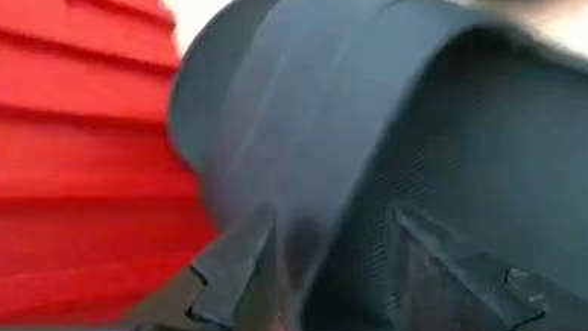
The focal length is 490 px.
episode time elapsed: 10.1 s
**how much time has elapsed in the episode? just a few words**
10.1 s elapsed

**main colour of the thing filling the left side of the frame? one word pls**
Red

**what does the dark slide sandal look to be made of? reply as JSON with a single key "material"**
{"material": "rubber or foam"}

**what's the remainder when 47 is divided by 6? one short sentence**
The remainder is 5.

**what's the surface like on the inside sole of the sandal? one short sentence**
It has a fine, bumpy textured pattern.

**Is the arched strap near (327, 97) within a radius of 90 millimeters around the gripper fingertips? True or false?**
True

